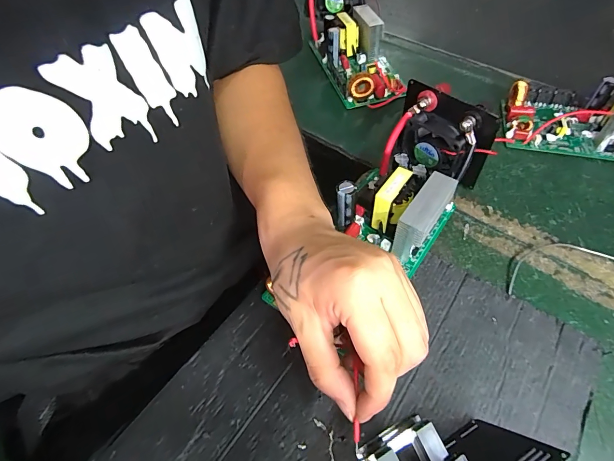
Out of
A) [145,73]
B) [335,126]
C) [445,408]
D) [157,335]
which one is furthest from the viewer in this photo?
[335,126]

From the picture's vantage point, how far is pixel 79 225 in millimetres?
219

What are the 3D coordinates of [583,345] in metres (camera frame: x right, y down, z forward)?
(0.212, 0.088, 0.260)

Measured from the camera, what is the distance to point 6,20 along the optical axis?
0.489ft

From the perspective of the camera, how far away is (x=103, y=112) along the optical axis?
189 millimetres

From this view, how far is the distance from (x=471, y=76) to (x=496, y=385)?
1.415 feet

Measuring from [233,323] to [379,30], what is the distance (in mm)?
440

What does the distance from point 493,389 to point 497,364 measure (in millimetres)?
19

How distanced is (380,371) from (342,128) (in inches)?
12.92

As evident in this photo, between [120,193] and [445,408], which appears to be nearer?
[120,193]

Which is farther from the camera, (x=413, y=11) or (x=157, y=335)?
(x=413, y=11)

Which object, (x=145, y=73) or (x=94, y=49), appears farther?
(x=145, y=73)

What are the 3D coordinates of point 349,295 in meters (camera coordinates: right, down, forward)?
(0.024, 0.034, 0.192)

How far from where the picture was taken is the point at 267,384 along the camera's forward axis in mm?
273

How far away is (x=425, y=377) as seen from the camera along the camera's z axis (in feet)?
0.87

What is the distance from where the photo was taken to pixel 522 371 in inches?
10.16

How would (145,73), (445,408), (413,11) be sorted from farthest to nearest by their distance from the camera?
1. (413,11)
2. (445,408)
3. (145,73)

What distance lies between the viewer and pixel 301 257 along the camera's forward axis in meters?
0.22

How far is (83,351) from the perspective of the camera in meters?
0.28

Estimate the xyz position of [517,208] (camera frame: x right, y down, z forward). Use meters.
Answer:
(0.217, -0.022, 0.349)

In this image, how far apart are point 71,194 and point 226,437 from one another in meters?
0.18

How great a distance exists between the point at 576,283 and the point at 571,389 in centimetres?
9.6

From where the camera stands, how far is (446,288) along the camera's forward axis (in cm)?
30.3
